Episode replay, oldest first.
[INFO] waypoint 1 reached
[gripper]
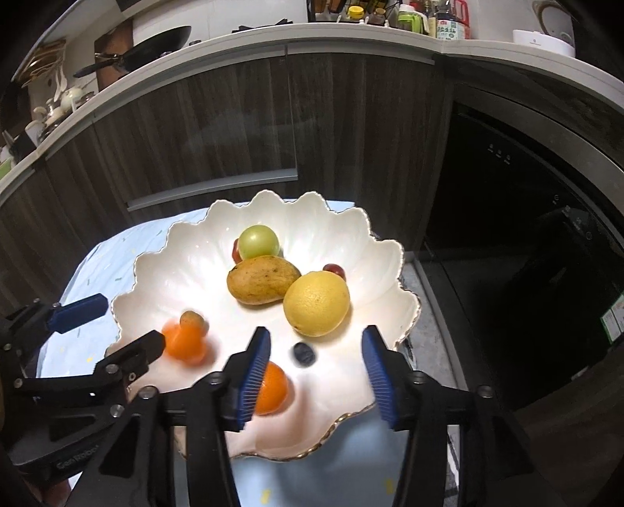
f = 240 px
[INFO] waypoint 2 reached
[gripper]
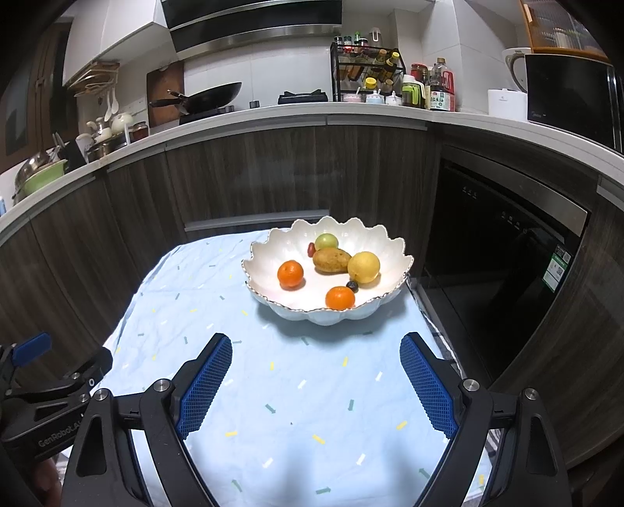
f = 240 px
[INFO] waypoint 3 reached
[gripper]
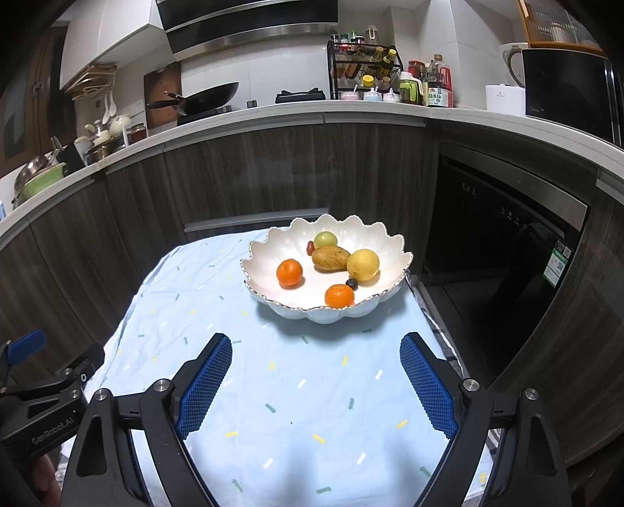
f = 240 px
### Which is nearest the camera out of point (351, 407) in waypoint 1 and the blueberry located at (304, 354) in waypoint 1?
point (351, 407) in waypoint 1

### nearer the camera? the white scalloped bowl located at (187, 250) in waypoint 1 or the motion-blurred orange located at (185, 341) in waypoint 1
the motion-blurred orange

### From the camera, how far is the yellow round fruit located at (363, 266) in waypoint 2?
16 inches

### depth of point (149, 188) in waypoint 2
30 inches

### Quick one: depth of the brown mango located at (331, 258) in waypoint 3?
17 inches

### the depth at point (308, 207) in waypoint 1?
11 inches

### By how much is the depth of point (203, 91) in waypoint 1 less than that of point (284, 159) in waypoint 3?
13 inches

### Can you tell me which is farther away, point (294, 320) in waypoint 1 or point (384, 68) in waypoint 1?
point (384, 68) in waypoint 1

